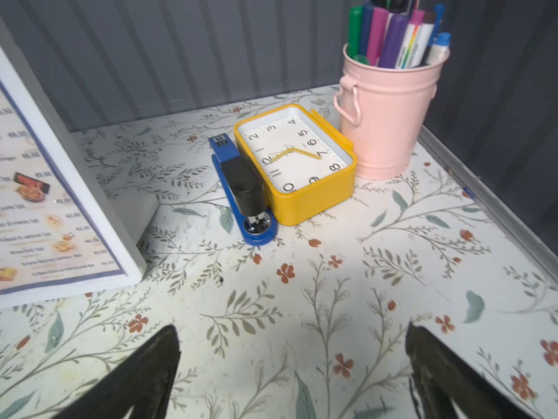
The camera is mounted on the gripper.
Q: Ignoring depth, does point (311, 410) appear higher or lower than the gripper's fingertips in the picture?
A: lower
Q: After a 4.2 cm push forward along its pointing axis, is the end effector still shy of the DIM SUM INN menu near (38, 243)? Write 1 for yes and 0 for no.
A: 1
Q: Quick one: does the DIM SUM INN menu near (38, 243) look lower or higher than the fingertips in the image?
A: higher
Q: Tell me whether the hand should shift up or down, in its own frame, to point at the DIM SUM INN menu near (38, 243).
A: down
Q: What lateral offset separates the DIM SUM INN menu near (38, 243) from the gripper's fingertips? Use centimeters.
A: left: 21.0
